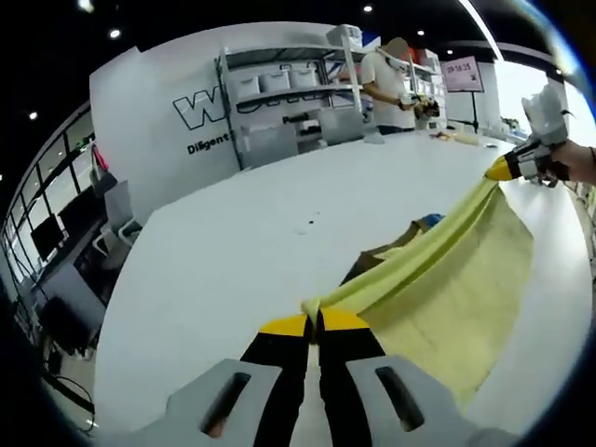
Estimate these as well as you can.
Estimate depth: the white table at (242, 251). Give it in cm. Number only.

32.6

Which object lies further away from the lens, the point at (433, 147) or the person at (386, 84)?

person at (386, 84)

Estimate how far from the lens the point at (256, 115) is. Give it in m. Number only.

2.241

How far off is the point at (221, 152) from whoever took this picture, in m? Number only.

2.206

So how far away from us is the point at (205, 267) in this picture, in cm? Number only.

30.6

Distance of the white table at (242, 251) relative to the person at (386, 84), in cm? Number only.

147.0

